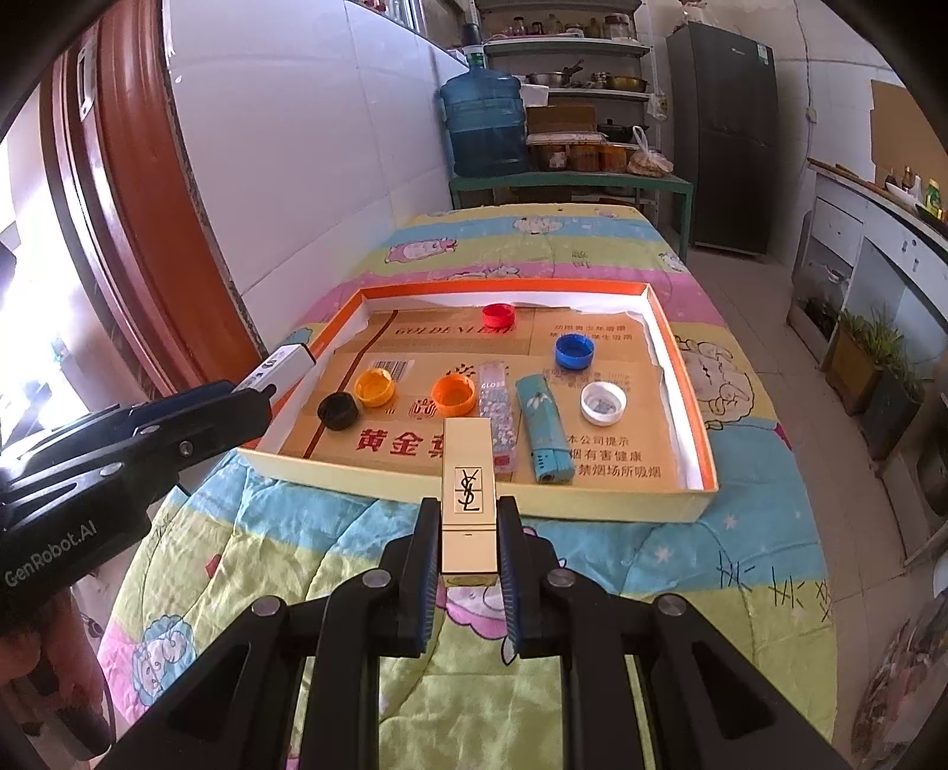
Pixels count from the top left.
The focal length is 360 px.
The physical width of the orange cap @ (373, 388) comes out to 32 millimetres.
